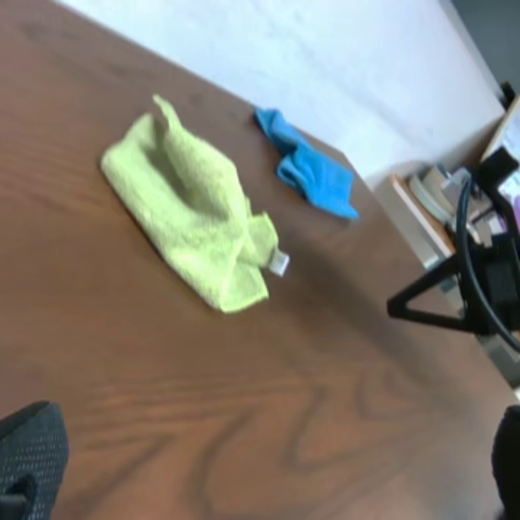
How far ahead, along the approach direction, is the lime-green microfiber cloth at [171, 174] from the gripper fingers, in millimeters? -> 368
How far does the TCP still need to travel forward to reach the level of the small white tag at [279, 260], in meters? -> 0.350
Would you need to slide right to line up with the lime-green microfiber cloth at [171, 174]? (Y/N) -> N
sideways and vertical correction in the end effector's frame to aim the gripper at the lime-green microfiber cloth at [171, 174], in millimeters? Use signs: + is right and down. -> [-100, 51]
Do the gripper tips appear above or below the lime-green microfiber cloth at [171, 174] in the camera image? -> below
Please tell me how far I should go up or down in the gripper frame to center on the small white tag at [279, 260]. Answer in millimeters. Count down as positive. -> 134
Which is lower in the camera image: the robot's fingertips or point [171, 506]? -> point [171, 506]
